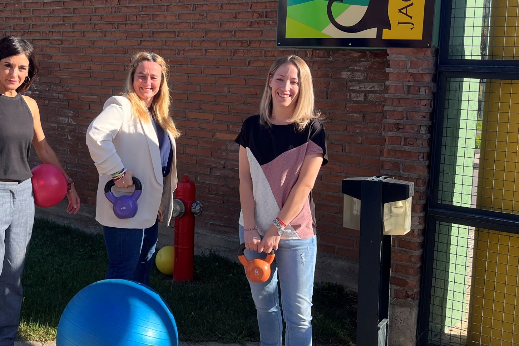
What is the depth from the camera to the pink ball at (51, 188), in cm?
397.7
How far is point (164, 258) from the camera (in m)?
5.76
